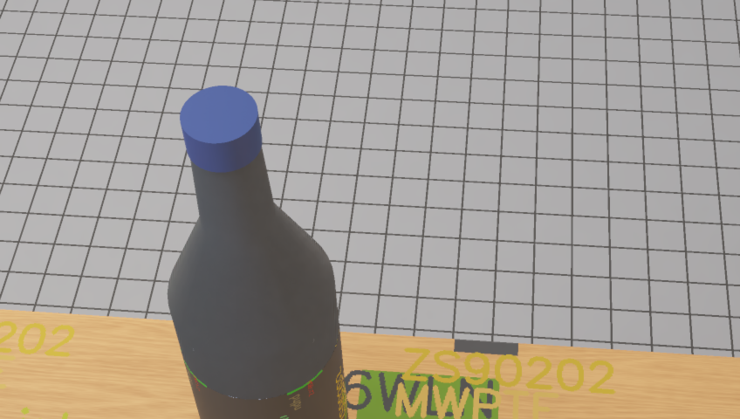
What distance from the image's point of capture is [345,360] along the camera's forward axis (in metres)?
0.771

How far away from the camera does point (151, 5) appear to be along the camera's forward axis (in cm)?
203.6

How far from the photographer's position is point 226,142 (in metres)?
0.481

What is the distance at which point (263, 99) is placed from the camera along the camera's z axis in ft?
6.236

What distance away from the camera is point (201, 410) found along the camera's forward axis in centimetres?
62.5

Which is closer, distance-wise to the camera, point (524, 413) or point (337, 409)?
point (337, 409)

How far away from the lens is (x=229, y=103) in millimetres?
493

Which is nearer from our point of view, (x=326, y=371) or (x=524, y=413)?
(x=326, y=371)

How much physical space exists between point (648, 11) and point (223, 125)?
160.4 centimetres

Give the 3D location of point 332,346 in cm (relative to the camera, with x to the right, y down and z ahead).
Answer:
(-1.7, 6.4, 59.5)

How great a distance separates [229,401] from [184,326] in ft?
0.160

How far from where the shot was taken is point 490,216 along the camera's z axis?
175.0 centimetres

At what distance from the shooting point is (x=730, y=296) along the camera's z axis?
5.435 feet

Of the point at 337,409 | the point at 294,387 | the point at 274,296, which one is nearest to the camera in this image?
the point at 274,296

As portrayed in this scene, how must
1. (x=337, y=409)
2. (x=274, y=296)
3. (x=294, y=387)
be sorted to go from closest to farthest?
1. (x=274, y=296)
2. (x=294, y=387)
3. (x=337, y=409)

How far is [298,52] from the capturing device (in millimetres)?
1959

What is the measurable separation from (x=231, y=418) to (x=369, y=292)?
1078 mm

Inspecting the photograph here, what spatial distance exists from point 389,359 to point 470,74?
1.193 metres

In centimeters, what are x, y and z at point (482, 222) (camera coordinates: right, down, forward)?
(15.3, 1.7, 174.5)

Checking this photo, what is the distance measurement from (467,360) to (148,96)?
123.7 cm

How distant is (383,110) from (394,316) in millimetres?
362

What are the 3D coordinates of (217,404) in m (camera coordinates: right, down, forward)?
(-0.071, 0.091, 0.599)

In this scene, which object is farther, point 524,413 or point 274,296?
point 524,413
